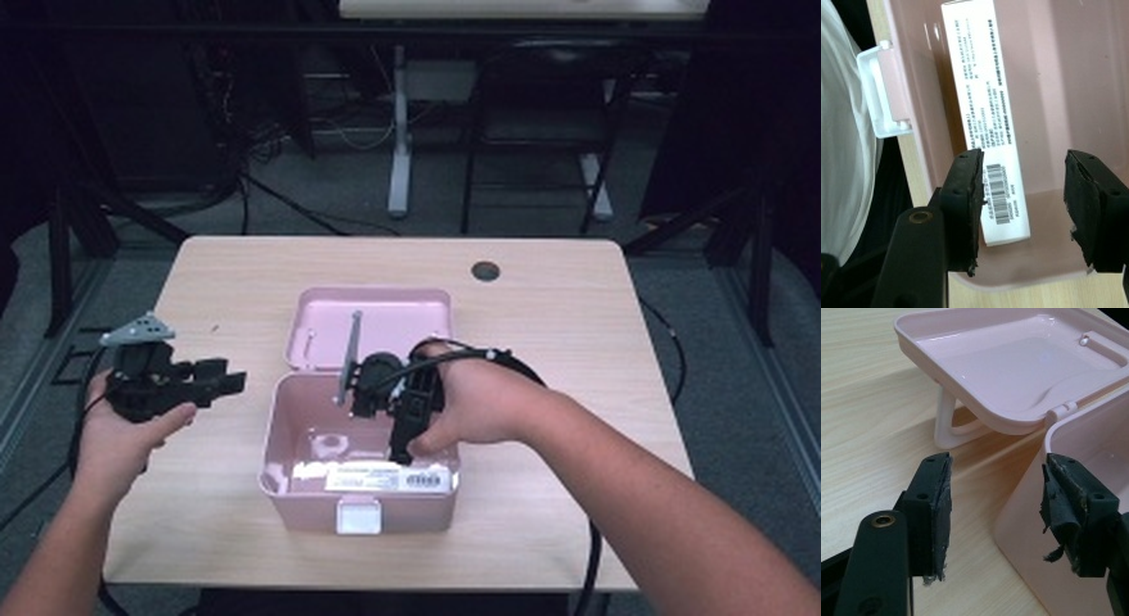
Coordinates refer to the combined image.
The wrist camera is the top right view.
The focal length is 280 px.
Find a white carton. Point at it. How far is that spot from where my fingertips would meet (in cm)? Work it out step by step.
Where the fingertips would meet: at (1022, 169), depth ≈ 11.2 cm
White carton: at (984, 103), depth ≈ 15.7 cm
Ahead = object depth - fingertip depth = 15.7 - 11.2 = 4.5 cm
Right of the fingertips ≈ -1.8 cm
Down from the fingertips ≈ -3.5 cm
Distance = √(ahead² + right² + down²) = √(4.5² + (-1.8)² + (-3.5)²) = 6.0 cm
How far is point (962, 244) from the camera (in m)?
0.077
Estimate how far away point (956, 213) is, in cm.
7.4
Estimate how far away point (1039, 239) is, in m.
0.175
